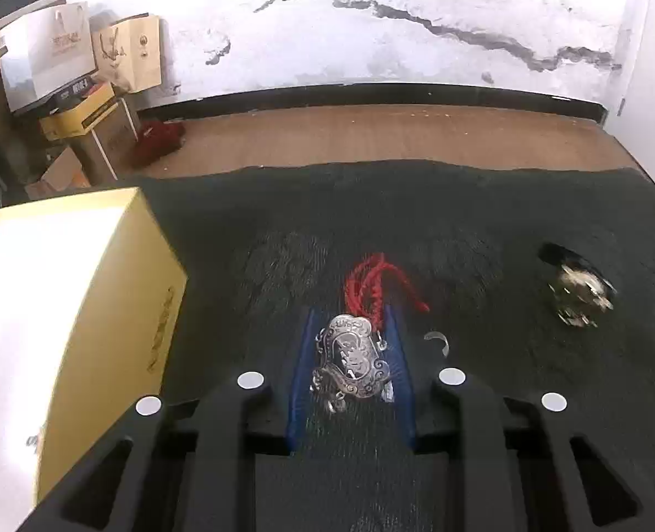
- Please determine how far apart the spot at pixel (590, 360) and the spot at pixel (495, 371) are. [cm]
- 9.0 cm
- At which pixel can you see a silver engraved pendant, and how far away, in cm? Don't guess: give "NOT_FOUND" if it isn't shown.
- (352, 359), 12.1 cm
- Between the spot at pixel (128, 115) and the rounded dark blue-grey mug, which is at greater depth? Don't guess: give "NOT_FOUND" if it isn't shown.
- NOT_FOUND
